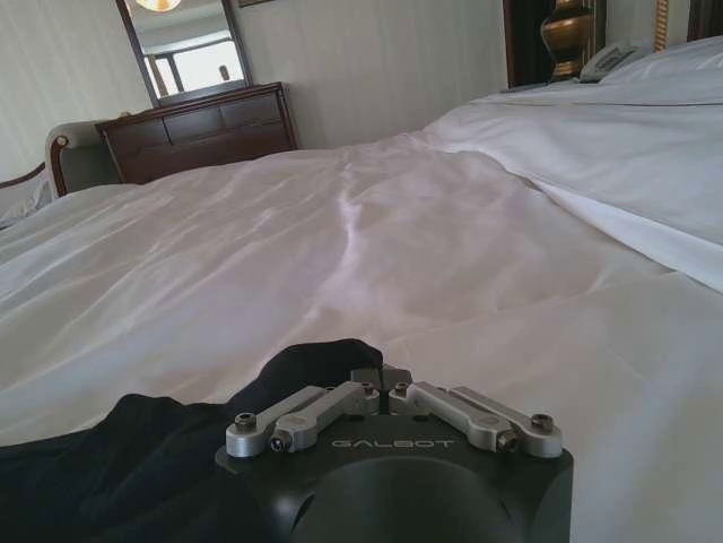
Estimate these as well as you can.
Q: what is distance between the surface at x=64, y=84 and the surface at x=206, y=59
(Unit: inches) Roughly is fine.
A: 38 inches
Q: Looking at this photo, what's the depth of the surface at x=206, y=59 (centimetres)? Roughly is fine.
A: About 292 centimetres from the camera.
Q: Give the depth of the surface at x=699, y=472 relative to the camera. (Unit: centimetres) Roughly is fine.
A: 16 centimetres, roughly.
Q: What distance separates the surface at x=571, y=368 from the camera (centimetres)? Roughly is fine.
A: It's 23 centimetres away.
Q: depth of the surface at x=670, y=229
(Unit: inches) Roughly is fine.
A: Roughly 12 inches from the viewpoint.
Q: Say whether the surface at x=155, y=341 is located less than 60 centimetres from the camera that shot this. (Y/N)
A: Y
